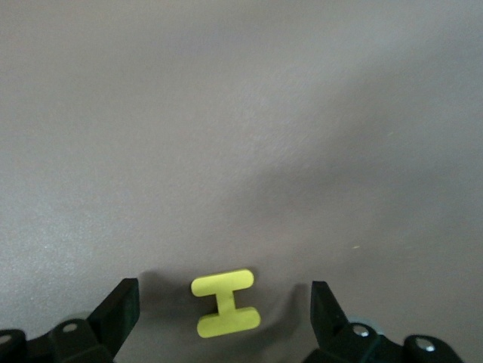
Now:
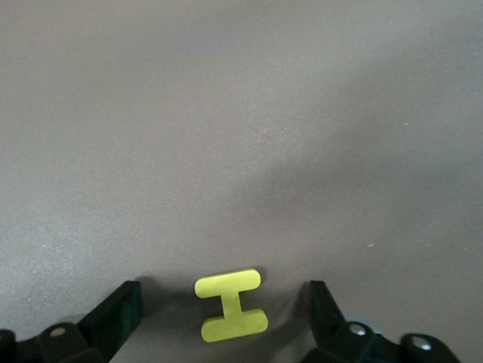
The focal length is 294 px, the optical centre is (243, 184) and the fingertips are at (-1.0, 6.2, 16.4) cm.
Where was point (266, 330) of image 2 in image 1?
[258, 327]
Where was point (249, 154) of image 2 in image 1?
[243, 161]
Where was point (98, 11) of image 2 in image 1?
[99, 21]
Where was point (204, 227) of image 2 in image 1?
[200, 229]
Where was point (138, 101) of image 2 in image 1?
[138, 108]
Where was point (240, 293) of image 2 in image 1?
[234, 292]
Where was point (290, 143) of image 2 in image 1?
[282, 150]
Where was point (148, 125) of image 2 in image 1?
[147, 131]
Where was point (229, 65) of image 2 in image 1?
[225, 75]
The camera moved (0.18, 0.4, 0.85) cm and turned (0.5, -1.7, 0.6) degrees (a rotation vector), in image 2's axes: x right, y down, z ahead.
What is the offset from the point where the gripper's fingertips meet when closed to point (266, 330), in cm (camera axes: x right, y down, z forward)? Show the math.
Same point in image 1: (258, 327)
Lens distortion: small
With the camera's turn undone = (258, 327) rotated by (-0.5, 1.7, -0.6) degrees = (268, 330)
Parallax in x = 268 − 266 = 2 px, too small to triangulate
Depth ≈ 14.5 cm
Right of the camera = (x − centre x) × depth ÷ focal length = (266 − 243) × 14.5 ÷ 294 = 1.1 cm
Down from the camera = (y − centre y) × depth ÷ focal length = (330 − 184) × 14.5 ÷ 294 = 7.2 cm
Offset = (right, down, depth) − fingertips = (1.1, 7.2, 14.5) − (-1.0, 6.2, 16.4) = (2.1, 1.0, -1.9) cm
Is that point where the fingertips would close? maybe
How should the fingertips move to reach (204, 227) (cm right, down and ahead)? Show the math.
Same point in image 1: (200, 229)
Lens distortion: small
With the camera's turn undone = (200, 229) rotated by (-0.5, 1.7, -0.6) degrees = (209, 232)
Parallax in x = 209 − 204 = 5 px, too small to triangulate
Depth ≈ 14.9 cm
Right of the camera = (x − centre x) × depth ÷ focal length = (204 − 243) × 14.9 ÷ 294 = -2.0 cm
Down from the camera = (y − centre y) × depth ÷ focal length = (227 − 184) × 14.9 ÷ 294 = 2.2 cm
Offset = (right, down, depth) − fingertips = (-2.0, 2.2, 14.9) − (-1.0, 6.2, 16.4) = (-1.0, -4.0, -1.5) cm
Is that point where the fingertips would close? no
